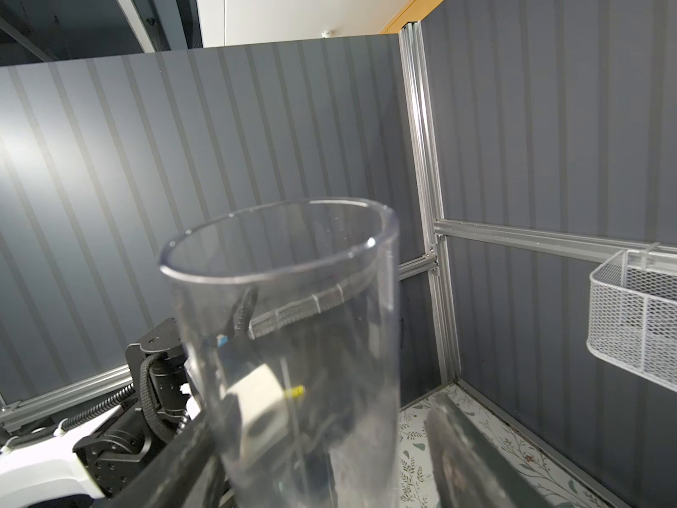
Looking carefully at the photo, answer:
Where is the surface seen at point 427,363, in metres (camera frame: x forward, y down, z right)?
(0.919, 0.324, 0.282)

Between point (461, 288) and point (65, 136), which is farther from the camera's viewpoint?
point (461, 288)

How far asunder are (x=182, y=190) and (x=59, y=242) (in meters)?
0.23

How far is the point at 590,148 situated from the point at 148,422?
2.147 feet

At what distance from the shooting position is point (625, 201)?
0.43 m

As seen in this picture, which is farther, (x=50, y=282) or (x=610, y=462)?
(x=610, y=462)

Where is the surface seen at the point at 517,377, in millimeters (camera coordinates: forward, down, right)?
(725, 287, 443)

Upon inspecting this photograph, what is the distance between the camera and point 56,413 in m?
0.56

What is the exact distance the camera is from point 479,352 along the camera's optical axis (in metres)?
0.82

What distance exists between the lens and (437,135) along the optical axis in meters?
0.74

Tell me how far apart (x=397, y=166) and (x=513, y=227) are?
1.013ft

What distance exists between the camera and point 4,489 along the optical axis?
28.3 centimetres

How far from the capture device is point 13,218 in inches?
19.27

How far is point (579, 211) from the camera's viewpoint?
1.621 feet

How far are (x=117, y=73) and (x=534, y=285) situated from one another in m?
0.91

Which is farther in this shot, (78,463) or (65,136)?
(65,136)

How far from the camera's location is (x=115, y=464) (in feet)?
0.73
